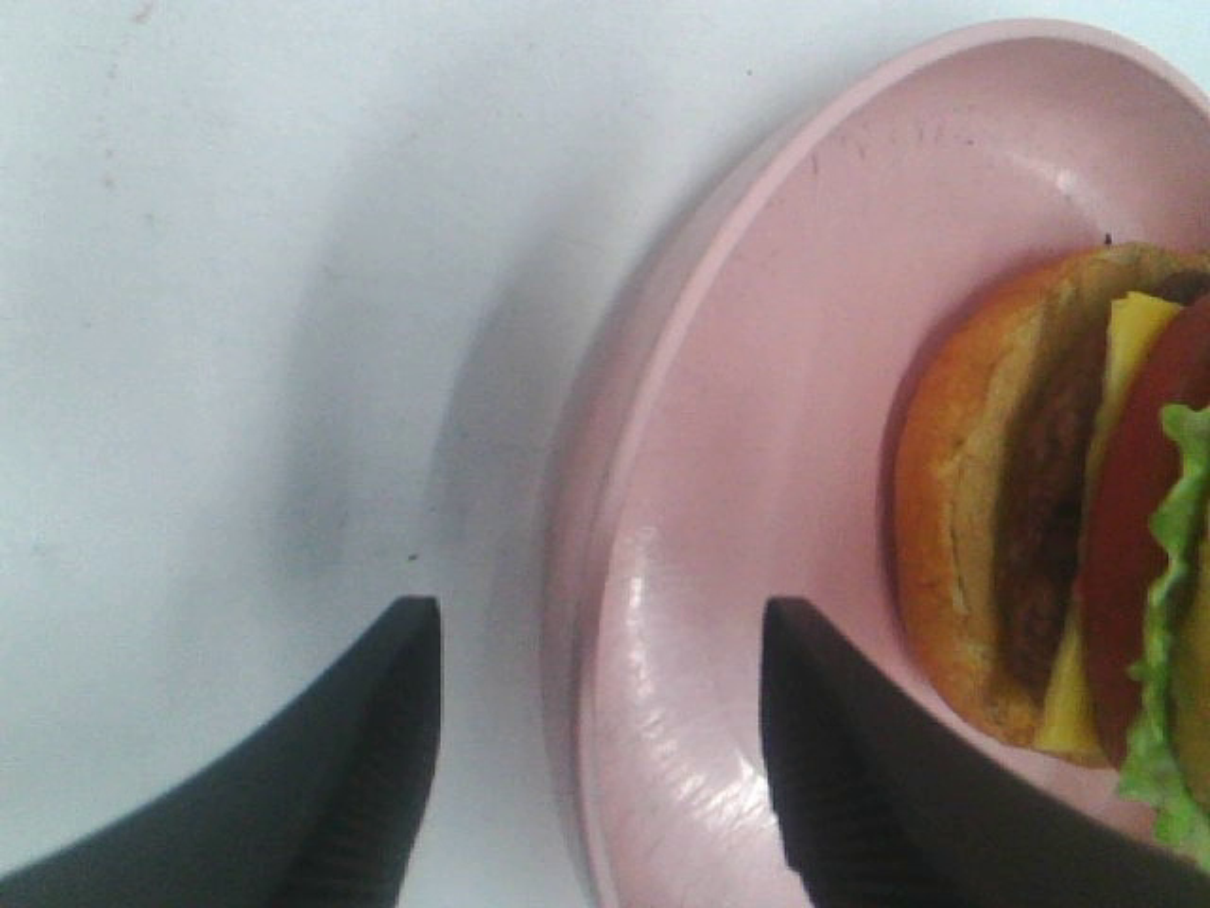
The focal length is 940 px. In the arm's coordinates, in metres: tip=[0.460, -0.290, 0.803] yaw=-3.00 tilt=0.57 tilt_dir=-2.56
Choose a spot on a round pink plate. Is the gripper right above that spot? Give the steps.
Round pink plate: at (759, 471)
Where the gripper would land: (466, 572)
Gap right in the image ≈ 0.058 m
Gap up in the image ≈ 0.013 m
Image right, in the arm's axes = (cos(yaw), sin(yaw)) = (cos(-3.00), sin(-3.00)) = (-0.990, -0.141)
Image up, in the arm's axes = (-sin(yaw), cos(yaw)) = (0.141, -0.990)
Move = gap right * image right + gap up * image up = 0.058 * (-0.990, -0.141) + 0.013 * (0.141, -0.990) = (-0.056, -0.021) m
New position = tip + move = (0.460, -0.290) + (-0.056, -0.021) = (0.404, -0.311) m
Length of the move = sqrt((-0.056)^2 + (-0.021)^2) = 0.060 m
Lined up (within 0.02 m)? 0.060 >= 0.02, so no
